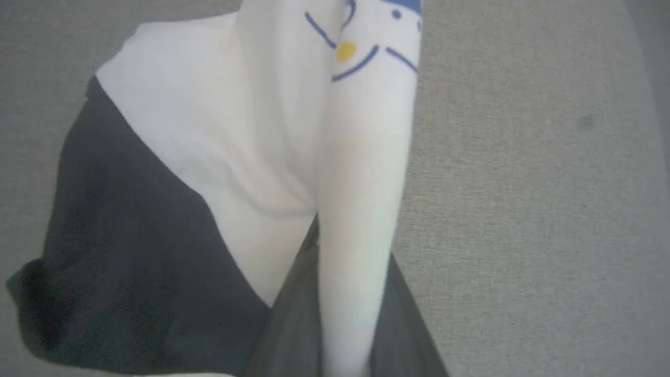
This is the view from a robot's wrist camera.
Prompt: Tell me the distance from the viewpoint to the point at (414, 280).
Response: That's 146 mm.

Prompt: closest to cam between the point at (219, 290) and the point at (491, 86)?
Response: The point at (219, 290) is closer to the camera.

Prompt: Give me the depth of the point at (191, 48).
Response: 134 mm.

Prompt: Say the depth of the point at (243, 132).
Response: Close to 133 mm.

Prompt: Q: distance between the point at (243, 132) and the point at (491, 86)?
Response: Close to 166 mm.

